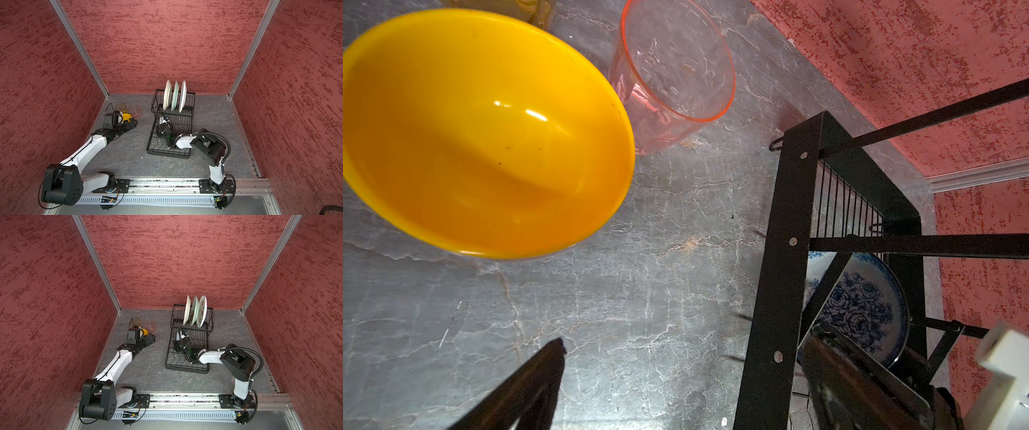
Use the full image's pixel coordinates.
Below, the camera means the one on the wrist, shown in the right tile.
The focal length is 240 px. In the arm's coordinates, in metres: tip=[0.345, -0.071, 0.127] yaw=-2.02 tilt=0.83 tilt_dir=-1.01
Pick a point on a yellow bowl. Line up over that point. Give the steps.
Yellow bowl: pixel (484, 142)
Spot straight below the gripper: (606, 309)
Error right in the image ~ -0.086 m
Error up in the image ~ 0.101 m
Image right, in the arm's axes = (cos(yaw), sin(yaw)) = (cos(-2.02), sin(-2.02)) = (-0.434, -0.901)
Image up, in the arm's axes = (-sin(yaw), cos(yaw)) = (0.901, -0.434)
Move = error right * image right + error up * image up = -0.086 * (-0.434, -0.901) + 0.101 * (0.901, -0.434) = (0.128, 0.034) m
Target = tip + move = (0.345, -0.071) + (0.128, 0.034) = (0.473, -0.037) m
Length of the move = sqrt(0.128**2 + 0.034**2) = 0.132 m
Lined up before the move (within 0.02 m)? 0.132 >= 0.02, so no
